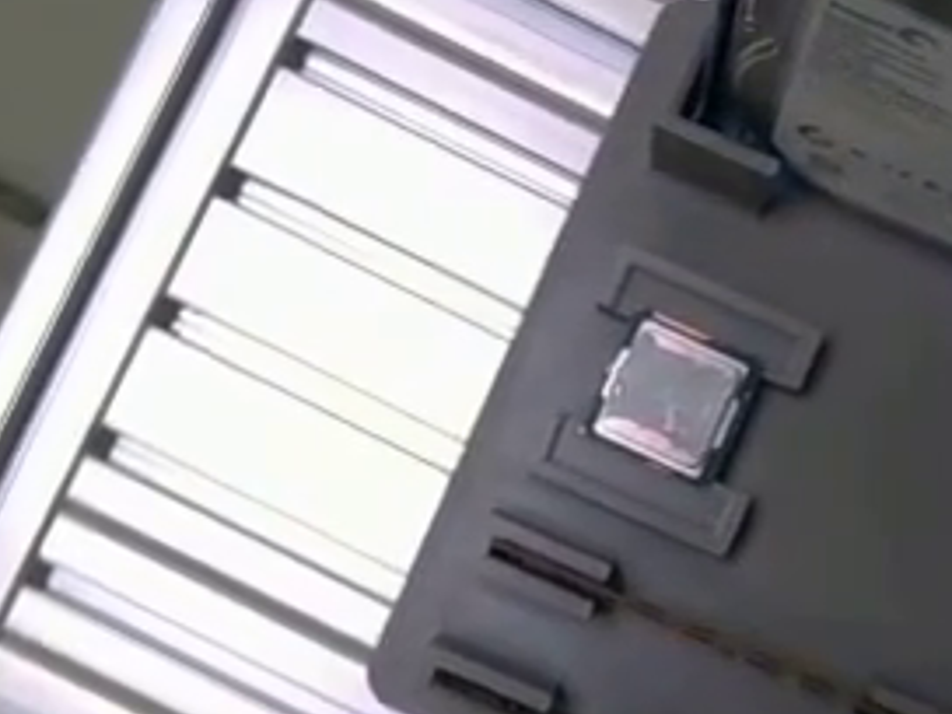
For a person standing where the camera is and facing the same way, which hand, right or left, is nearer to the small square chip @ (670, 404)?
Answer:
right
Where would you grab the small square chip @ (670, 404), its left or right side, to pull it out toward the nearest side edge of the image?
Answer:
right
